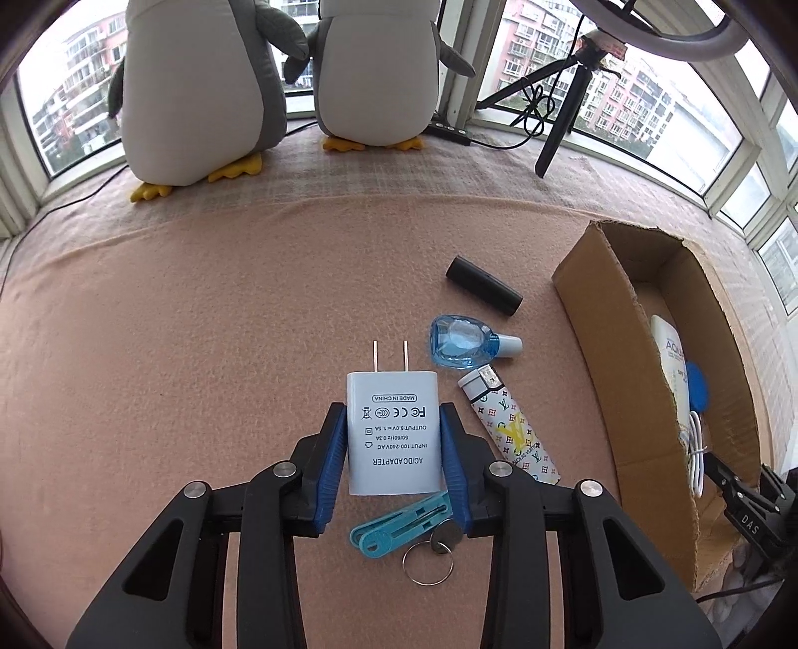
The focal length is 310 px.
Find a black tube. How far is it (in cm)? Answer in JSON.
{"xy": [484, 286], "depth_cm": 18.5}
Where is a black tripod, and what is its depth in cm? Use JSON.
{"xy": [564, 110], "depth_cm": 23.9}
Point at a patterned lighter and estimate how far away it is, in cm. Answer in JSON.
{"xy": [509, 430], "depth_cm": 14.6}
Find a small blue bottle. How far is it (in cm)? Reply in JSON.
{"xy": [459, 347], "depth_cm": 16.2}
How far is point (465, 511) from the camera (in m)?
0.068
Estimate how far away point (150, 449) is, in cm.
12.4
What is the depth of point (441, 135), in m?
0.301
